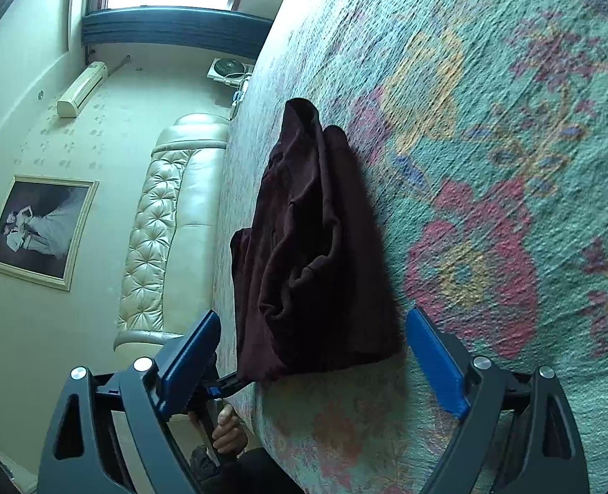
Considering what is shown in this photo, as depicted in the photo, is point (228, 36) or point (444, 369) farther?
point (228, 36)

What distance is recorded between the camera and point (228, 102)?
2.575 metres

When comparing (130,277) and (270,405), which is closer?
(270,405)

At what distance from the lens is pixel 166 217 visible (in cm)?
144.5

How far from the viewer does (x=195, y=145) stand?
1693mm

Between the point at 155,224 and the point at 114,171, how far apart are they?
0.897m

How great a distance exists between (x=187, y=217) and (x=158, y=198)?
29.1cm

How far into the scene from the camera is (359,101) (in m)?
0.169

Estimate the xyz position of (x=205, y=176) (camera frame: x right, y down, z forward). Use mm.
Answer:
(-664, -467, 1585)

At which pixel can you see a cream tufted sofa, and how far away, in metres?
(163, 222), 1.426 metres

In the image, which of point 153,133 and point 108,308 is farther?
point 153,133

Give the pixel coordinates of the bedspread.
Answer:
[501,180]

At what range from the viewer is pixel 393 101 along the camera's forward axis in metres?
0.132

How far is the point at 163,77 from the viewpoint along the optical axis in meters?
2.306

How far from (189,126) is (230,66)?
1.439 m

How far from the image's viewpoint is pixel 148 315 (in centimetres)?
116.9

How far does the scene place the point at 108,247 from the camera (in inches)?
57.24

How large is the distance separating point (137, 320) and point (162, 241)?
0.499 meters

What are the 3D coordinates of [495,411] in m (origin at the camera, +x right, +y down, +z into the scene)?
(0.050, 0.045, 0.043)
